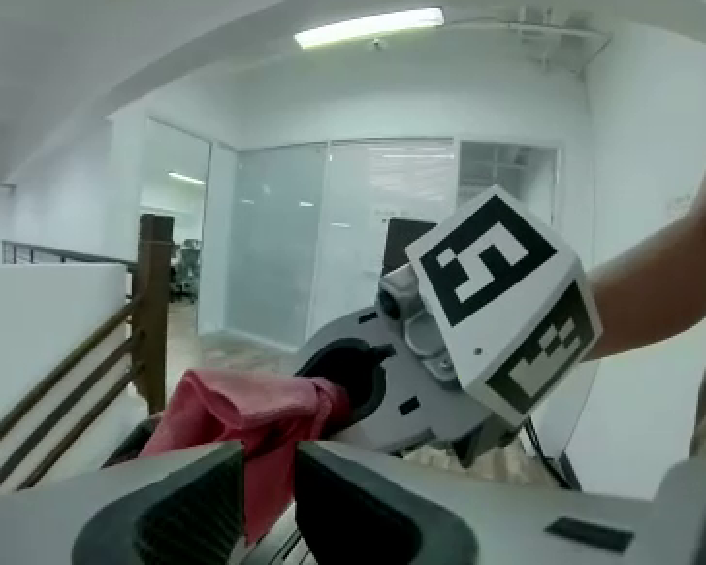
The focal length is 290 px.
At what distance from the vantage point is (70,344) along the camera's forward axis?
1.082 metres

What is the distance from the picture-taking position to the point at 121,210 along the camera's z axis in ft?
6.881

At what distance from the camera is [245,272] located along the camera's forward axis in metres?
3.583

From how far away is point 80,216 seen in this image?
2161mm

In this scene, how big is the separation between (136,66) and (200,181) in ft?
6.466

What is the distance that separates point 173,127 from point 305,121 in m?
1.500

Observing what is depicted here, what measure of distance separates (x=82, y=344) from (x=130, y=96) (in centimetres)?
180.9

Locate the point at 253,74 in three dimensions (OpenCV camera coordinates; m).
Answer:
(-1.165, -2.761, 3.260)

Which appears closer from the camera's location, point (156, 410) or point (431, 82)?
point (156, 410)

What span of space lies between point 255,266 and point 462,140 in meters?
2.695

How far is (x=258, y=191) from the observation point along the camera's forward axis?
136.82 inches

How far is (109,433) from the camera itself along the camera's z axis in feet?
4.203

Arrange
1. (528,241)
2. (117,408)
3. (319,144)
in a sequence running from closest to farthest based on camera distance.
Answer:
1. (528,241)
2. (117,408)
3. (319,144)

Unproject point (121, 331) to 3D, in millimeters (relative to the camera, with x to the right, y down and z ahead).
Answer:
(-1375, 289, 1388)

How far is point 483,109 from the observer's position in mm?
2619

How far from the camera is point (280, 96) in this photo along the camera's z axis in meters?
3.237

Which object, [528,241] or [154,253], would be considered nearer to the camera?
[528,241]

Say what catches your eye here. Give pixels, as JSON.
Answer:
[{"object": "cloth", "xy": [233, 408]}]
